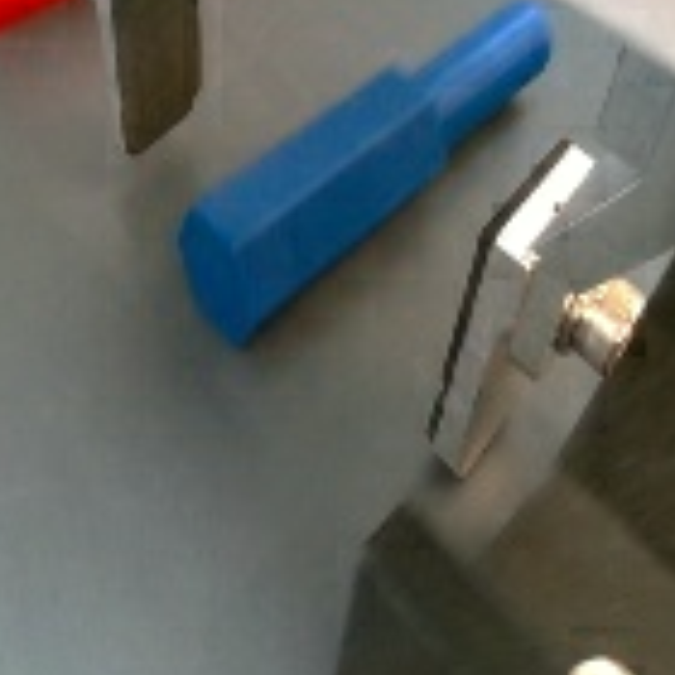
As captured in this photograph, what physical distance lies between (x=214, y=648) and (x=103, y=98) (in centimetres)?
11.2

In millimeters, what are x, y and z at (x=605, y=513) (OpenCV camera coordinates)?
(43, 22, 126)

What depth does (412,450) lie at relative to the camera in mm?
137

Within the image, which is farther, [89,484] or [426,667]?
[89,484]

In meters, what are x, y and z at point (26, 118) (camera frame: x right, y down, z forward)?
(-0.074, -0.040, 0.176)

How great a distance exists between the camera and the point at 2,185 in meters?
0.16

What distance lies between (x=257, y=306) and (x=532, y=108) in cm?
9.6

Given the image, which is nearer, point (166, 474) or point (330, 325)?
point (166, 474)

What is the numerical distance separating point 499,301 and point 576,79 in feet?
0.35

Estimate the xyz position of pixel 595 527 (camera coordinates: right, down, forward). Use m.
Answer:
(0.041, 0.023, 0.125)

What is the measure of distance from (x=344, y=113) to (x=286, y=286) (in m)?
0.03

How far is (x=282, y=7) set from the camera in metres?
0.21

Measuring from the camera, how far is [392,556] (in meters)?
0.07

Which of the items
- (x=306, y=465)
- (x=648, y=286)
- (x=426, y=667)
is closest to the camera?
(x=426, y=667)

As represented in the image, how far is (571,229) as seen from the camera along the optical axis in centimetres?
11.0

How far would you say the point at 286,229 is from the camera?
0.14m

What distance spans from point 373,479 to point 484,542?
2.0 centimetres

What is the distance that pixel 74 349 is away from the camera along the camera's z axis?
140mm

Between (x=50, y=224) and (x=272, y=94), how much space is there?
6.2cm

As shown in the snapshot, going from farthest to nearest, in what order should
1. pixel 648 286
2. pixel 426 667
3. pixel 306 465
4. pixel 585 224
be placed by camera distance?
pixel 648 286 → pixel 306 465 → pixel 585 224 → pixel 426 667

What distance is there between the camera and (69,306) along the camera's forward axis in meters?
0.15

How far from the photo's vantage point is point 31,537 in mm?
118

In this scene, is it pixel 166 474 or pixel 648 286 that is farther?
pixel 648 286
